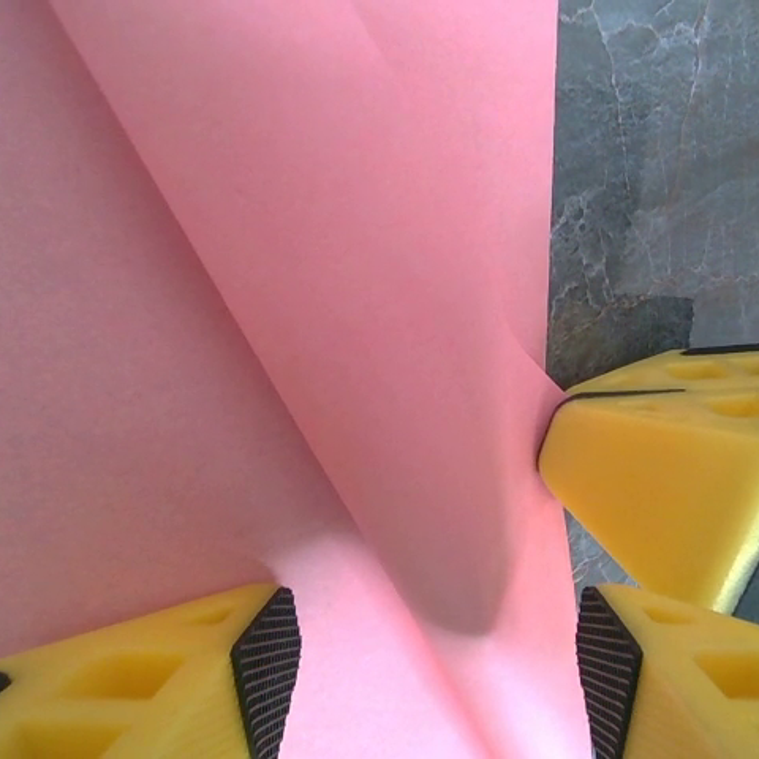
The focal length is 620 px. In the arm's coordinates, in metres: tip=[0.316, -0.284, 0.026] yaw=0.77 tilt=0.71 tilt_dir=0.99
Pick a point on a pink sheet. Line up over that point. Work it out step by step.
Pink sheet: at (345, 154)
Going straight down, the gripper lands at: (385, 572)
Error right in the picture ≈ -0.005 m
Error up in the picture ≈ 0.065 m
Picture right, in the arm's axes = (cos(yaw), sin(yaw)) = (cos(0.77), sin(0.77)) = (0.718, 0.696)
Picture up, in the arm's axes = (-sin(yaw), cos(yaw)) = (-0.696, 0.718)
Move = error right × picture right + error up × picture up = -0.005 × (0.718, 0.696) + 0.065 × (-0.696, 0.718) = (-0.049, 0.043) m
Target = tip + move = (0.316, -0.284) + (-0.049, 0.043) = (0.267, -0.241) m
Distance to move = √((-0.049)² + 0.043²) = 0.065 m
Lined up to begin with (within 0.02 m)? 0.065 ≥ 0.02, so no
